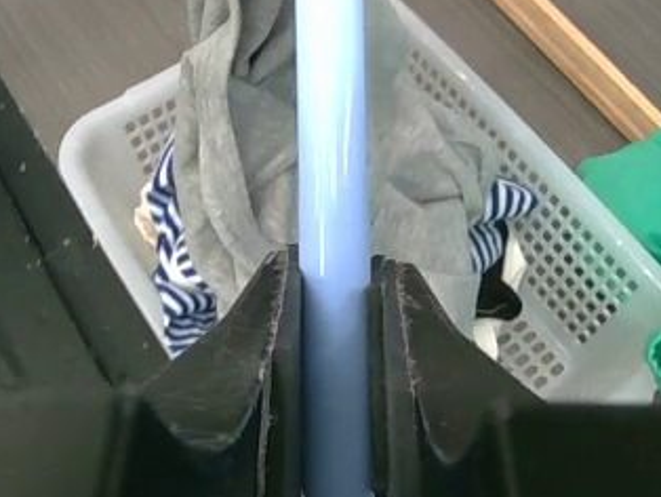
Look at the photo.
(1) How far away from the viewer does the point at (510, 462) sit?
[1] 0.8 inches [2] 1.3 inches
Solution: [2] 1.3 inches
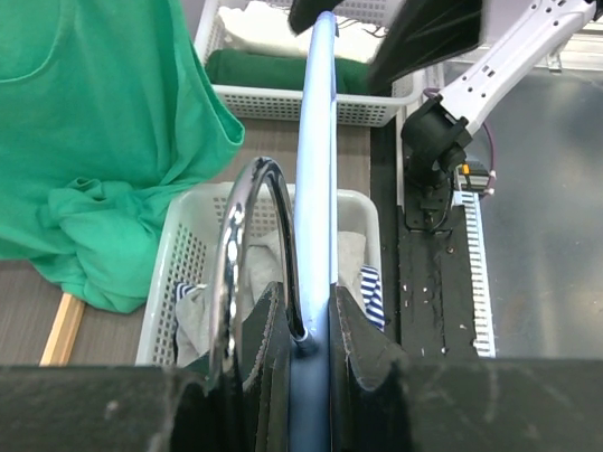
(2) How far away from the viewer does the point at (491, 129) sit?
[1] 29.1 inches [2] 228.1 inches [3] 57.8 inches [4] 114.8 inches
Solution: [1] 29.1 inches
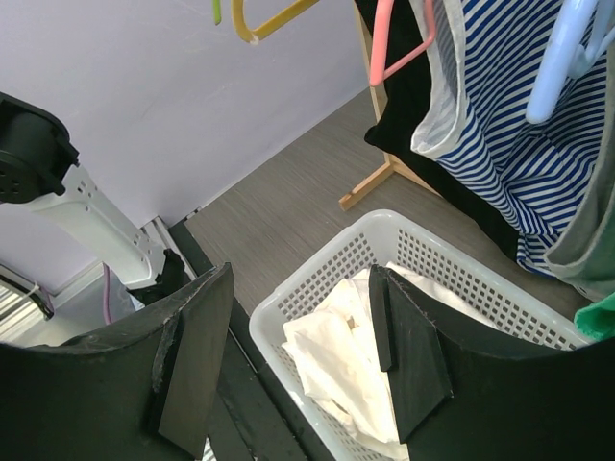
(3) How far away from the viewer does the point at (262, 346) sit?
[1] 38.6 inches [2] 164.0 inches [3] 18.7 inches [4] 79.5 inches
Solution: [3] 18.7 inches
